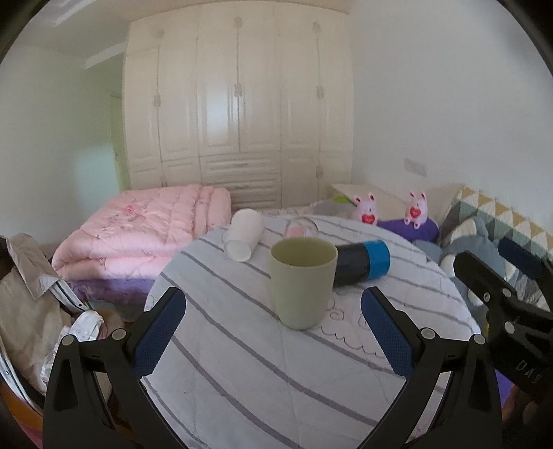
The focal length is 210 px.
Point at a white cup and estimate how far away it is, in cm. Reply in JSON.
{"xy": [244, 235], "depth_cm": 38.4}
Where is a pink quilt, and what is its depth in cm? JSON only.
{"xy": [145, 231], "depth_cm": 83.3}
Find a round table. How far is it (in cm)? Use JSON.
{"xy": [277, 373], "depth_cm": 19.1}
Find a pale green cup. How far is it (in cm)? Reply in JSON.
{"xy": [301, 282], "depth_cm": 21.4}
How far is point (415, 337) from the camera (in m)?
0.06
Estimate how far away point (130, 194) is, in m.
1.40
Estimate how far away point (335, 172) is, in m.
2.16
